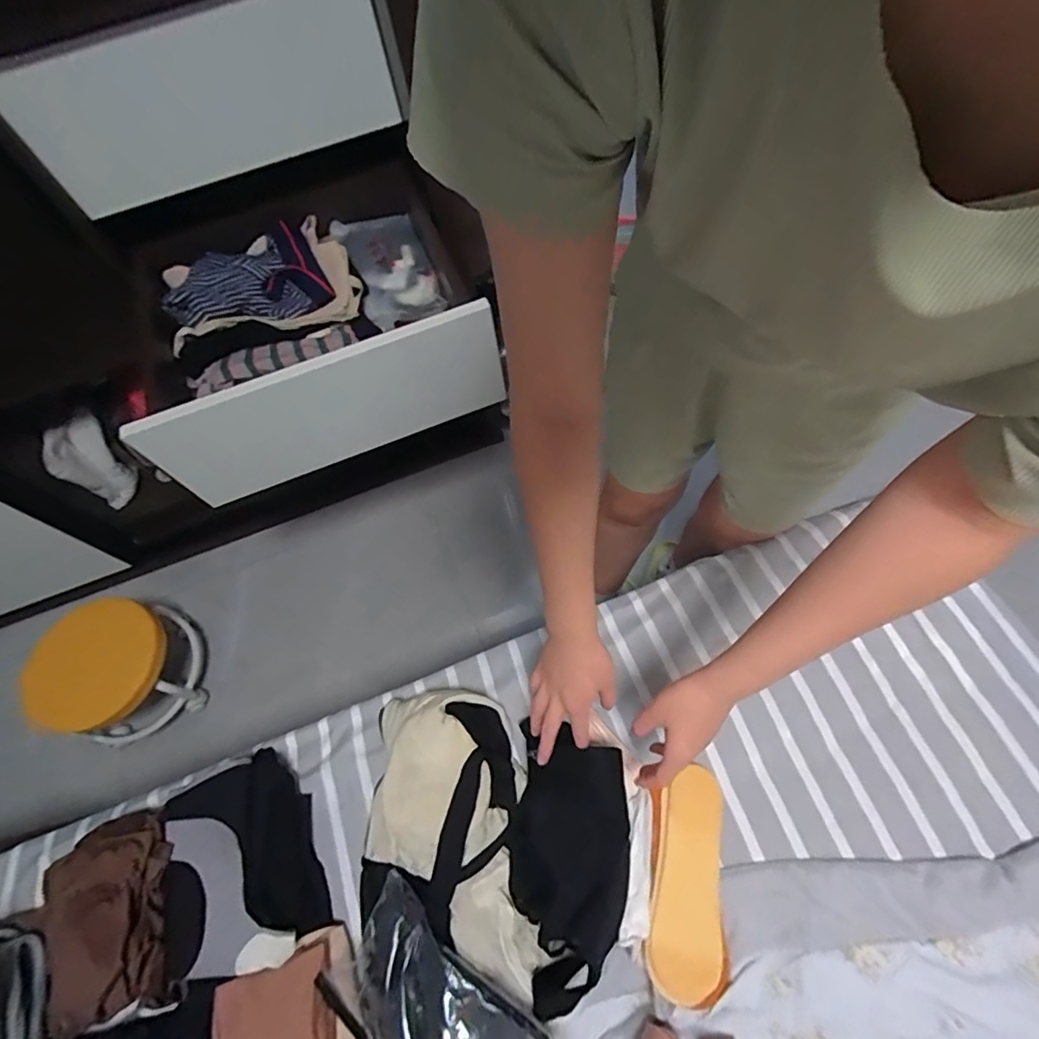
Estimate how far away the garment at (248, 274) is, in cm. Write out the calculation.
Edges: (166, 314), (314, 253)
Physical size ≈ 24.1 cm
Size in pixels = √((314 - 166)² + (314 - 253)²) = 160 px
Focal length ≈ 530 px
Depth = focal length × physical size / size in pixels = 530 × 24.1 / 160 = 79.8 cm
